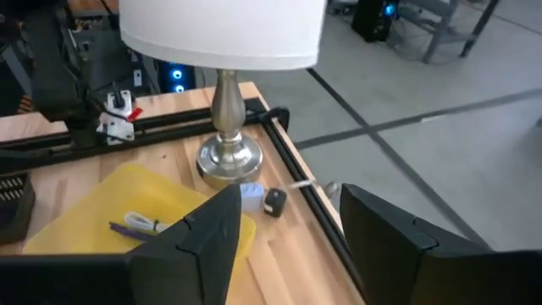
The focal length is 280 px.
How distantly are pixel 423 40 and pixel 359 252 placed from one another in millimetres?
3876

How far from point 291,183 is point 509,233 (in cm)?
160.7

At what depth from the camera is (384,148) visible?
1887 millimetres

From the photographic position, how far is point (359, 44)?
3141mm

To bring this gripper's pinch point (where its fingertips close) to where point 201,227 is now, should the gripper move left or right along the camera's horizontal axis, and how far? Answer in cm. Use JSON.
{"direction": "left", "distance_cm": 2.8}

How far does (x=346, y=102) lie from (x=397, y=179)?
2.706 ft

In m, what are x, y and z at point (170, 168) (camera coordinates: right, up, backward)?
(-0.196, -0.031, -0.547)

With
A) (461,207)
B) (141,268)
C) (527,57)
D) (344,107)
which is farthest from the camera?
(527,57)

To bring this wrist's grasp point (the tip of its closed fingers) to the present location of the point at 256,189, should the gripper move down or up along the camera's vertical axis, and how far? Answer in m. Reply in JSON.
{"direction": "down", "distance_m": 0.044}

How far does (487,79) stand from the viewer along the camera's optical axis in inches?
106.03

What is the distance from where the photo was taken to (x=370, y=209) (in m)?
0.083

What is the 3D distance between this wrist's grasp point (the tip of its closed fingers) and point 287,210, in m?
0.395

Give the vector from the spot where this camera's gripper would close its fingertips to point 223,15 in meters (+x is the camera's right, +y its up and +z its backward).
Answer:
(-0.056, 0.152, -0.160)

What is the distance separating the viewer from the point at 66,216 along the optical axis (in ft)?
1.305

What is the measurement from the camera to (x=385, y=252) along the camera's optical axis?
7.5 centimetres

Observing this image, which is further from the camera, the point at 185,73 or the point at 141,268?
the point at 185,73

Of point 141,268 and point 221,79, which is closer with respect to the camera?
point 141,268

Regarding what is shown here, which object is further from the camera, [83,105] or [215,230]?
[83,105]

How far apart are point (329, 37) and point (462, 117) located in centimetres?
171.5

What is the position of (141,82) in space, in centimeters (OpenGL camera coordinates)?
(-80.4, 43.7, -172.0)

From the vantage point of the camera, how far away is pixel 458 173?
176.7cm

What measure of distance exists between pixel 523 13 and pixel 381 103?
329.8 centimetres

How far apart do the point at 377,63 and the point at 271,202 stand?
2.779 metres

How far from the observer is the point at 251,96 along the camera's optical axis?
73.5 centimetres

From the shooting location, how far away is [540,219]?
155.2cm

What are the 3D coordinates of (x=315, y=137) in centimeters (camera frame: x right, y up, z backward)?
(32.1, 10.2, -192.6)

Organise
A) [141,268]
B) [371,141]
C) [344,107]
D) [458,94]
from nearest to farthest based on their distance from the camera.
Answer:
[141,268]
[371,141]
[344,107]
[458,94]
